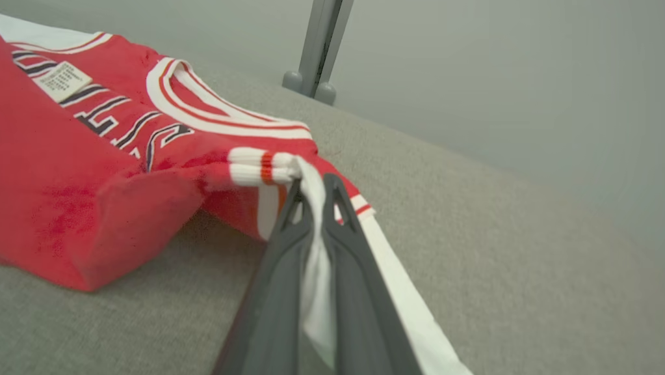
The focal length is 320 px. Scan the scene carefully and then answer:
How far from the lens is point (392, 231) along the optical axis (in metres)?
0.217

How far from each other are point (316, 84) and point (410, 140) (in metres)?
0.340

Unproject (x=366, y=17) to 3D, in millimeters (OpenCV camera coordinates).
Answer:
(58, -285, 515)

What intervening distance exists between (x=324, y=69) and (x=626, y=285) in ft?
1.698

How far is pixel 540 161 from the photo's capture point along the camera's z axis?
581 mm

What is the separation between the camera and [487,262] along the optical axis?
0.226m

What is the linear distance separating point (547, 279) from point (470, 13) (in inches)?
16.30

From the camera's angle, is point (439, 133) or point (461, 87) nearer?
point (461, 87)

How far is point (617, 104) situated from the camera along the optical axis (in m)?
0.488

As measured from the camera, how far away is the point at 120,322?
0.443 ft

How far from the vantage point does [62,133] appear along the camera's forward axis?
16.3cm

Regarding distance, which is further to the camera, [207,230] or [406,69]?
[406,69]

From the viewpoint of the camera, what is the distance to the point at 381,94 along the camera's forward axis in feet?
1.939

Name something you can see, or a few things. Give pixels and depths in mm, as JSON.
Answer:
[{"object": "garment", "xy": [36, 150], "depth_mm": 152}]

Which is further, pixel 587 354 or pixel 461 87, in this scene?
pixel 461 87

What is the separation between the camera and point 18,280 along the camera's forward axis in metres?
0.133

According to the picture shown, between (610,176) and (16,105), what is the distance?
2.536 ft

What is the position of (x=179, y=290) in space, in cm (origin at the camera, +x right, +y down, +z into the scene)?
(-7.3, 4.9, 15.1)
